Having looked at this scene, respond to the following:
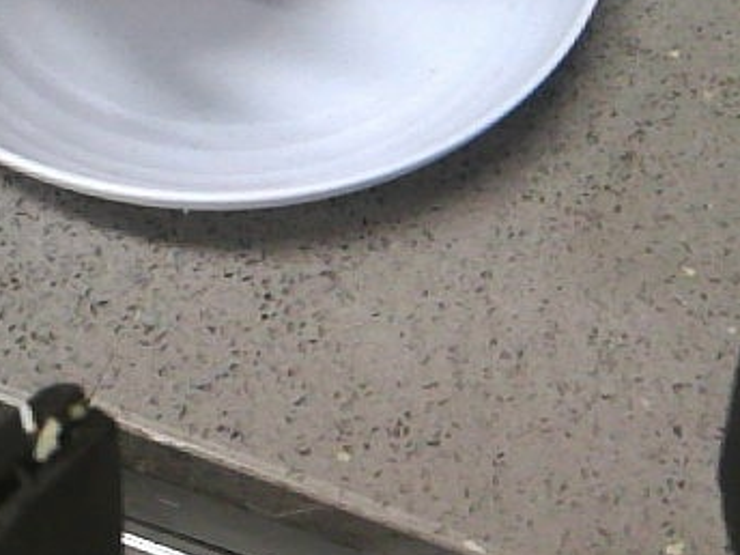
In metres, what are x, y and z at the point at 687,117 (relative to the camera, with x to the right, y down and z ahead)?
(0.094, -0.047, 0.308)

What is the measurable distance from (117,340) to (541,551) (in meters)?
0.113

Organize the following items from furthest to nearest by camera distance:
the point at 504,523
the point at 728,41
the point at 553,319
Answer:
the point at 728,41 → the point at 553,319 → the point at 504,523

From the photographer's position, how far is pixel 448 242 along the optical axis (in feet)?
0.934

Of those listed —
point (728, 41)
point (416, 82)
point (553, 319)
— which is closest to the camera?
point (553, 319)

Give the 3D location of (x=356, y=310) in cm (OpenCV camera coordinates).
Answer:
(-0.4, 0.8, 27.4)

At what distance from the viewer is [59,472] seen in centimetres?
10.1

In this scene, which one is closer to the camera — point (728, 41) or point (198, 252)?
point (198, 252)

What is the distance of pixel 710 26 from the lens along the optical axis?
0.323 metres

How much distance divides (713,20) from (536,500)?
0.538 feet

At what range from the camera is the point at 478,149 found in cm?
29.9

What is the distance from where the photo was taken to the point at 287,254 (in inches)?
11.04

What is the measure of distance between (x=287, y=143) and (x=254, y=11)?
52 mm

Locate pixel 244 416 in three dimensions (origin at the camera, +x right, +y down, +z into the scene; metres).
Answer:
(-0.030, 0.033, 0.260)

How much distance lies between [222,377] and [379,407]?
3.9 centimetres

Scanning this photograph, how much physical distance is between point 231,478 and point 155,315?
0.146 feet

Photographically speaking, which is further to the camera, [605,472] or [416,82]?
[416,82]

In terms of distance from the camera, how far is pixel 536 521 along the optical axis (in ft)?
0.833

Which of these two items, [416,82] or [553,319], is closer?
[553,319]

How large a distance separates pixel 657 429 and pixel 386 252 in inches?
3.20

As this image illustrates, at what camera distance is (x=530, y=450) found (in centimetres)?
26.1

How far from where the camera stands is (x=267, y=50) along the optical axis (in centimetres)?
30.6

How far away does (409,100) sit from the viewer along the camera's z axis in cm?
29.7
